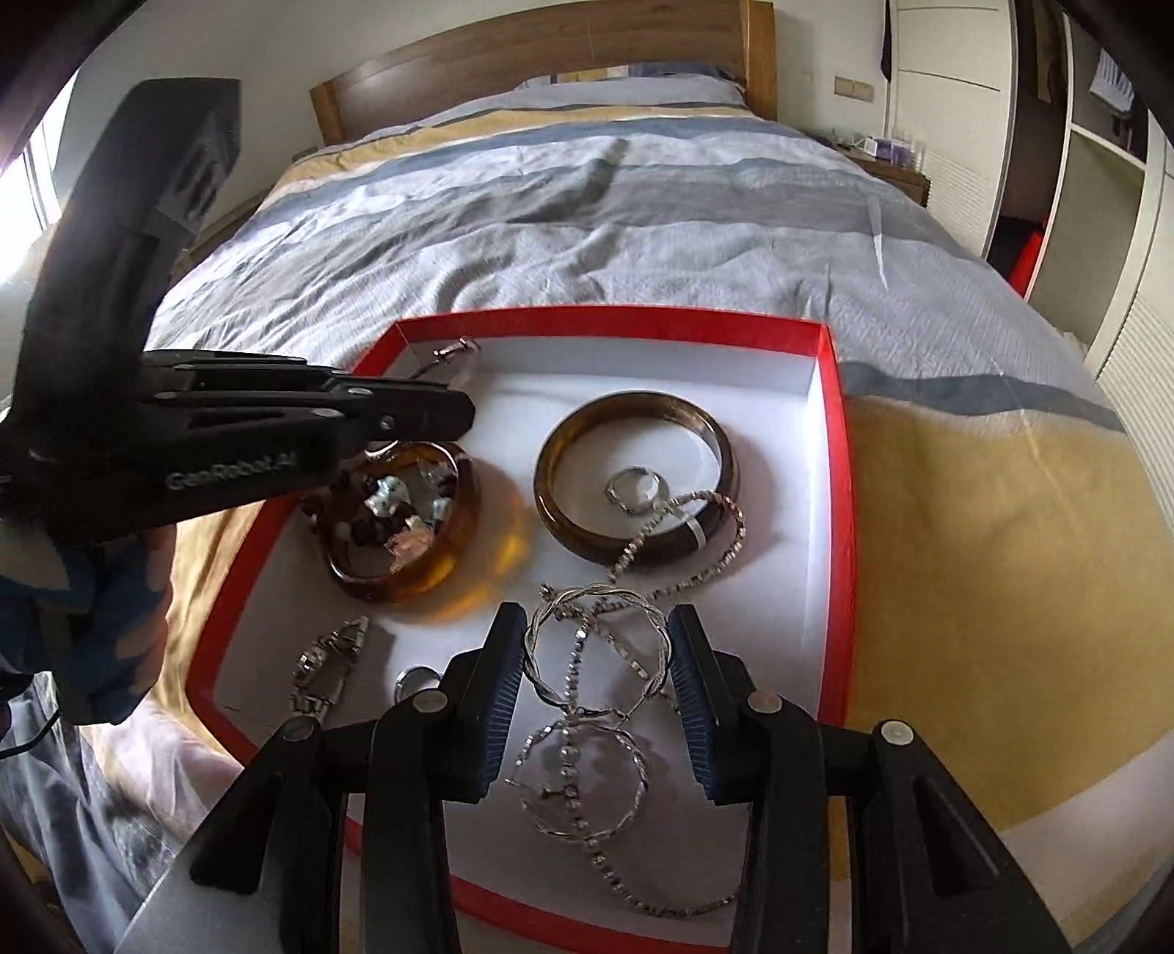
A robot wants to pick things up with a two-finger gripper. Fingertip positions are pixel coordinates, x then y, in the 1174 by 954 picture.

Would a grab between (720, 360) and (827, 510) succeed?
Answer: No

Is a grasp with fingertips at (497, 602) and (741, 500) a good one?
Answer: No

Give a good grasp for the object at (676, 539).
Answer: [[517, 491], [754, 459]]

